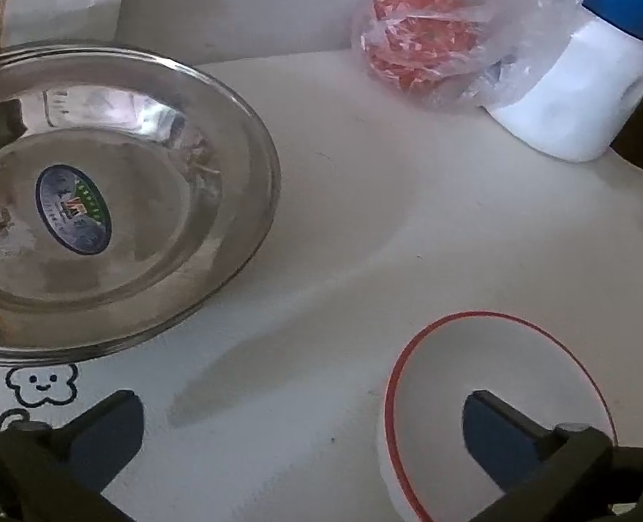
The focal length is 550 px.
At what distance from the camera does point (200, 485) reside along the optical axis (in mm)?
156

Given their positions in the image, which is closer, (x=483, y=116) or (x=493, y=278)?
(x=493, y=278)

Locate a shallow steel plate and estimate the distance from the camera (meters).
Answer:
[57,202], 0.195 meters

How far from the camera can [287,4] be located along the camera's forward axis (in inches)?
11.78

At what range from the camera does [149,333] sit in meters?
0.148

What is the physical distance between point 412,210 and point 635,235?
163mm

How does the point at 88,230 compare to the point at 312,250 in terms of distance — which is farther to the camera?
the point at 312,250

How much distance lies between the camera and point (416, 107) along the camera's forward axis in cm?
32.3

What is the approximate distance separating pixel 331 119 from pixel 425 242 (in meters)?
0.090

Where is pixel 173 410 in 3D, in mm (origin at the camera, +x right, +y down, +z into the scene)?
(-48, 49, 169)

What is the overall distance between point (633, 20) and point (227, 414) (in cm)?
29.5

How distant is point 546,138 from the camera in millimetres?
322

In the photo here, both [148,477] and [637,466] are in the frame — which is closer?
[637,466]

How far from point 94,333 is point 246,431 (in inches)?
2.34

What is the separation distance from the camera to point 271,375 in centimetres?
18.7

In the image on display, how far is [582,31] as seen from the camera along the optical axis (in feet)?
0.874

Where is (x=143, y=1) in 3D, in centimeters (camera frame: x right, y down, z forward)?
(-8.9, -13.3, 24.6)

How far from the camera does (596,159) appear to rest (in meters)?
0.345
